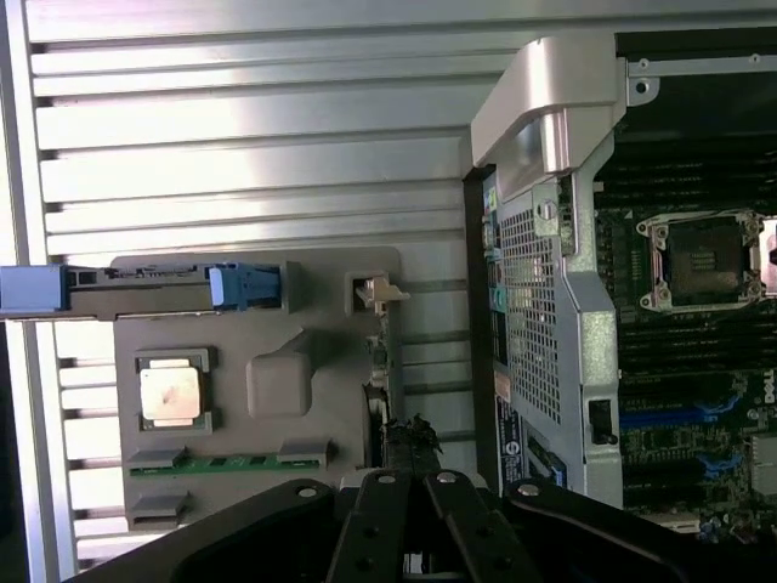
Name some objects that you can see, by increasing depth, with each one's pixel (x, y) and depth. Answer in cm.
- silver computer case: [548, 124]; 21.0 cm
- CPU processor: [174, 389]; 34.4 cm
- green RAM module: [185, 465]; 34.7 cm
- green computer motherboard: [686, 237]; 35.5 cm
- CPU processor: [701, 260]; 35.6 cm

